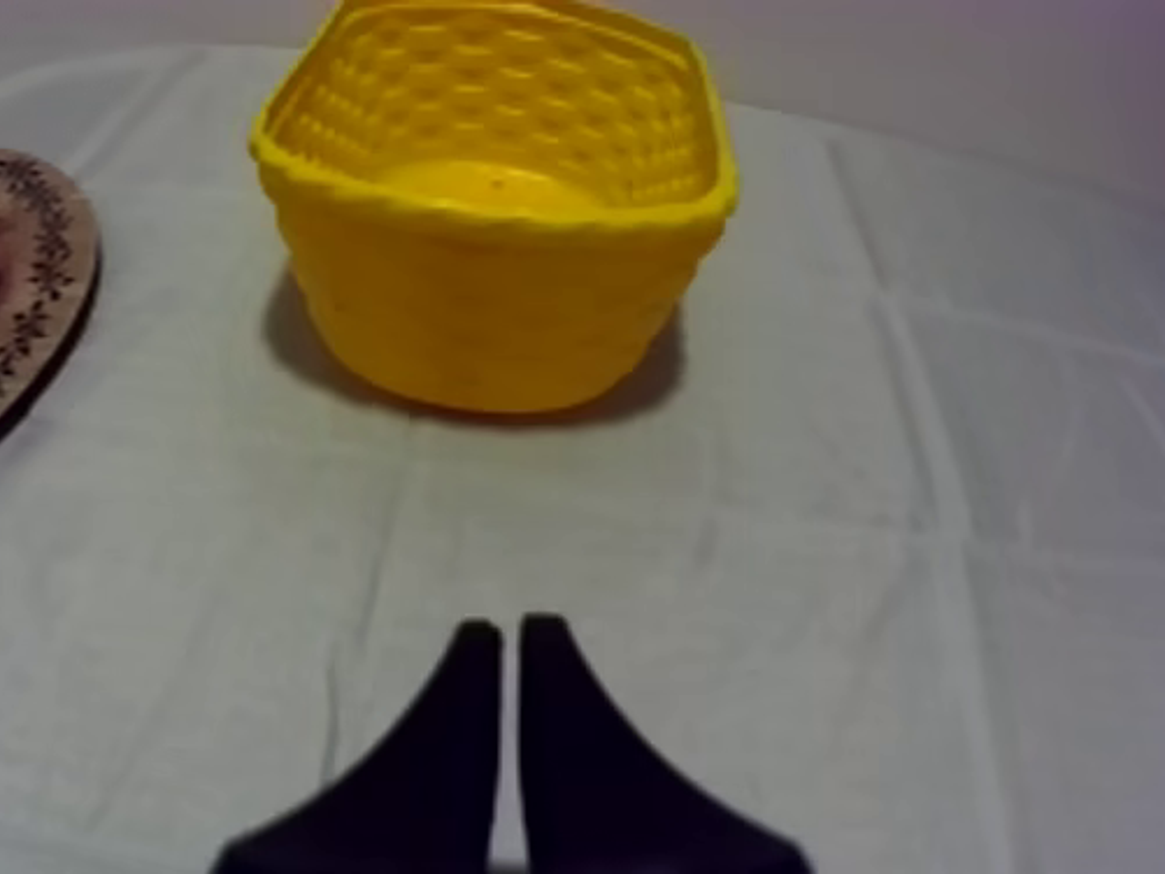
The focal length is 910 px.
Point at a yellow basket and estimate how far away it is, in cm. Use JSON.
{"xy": [491, 149], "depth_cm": 48.1}
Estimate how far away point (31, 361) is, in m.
0.334
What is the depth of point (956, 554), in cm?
34.6
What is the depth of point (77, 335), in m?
0.362
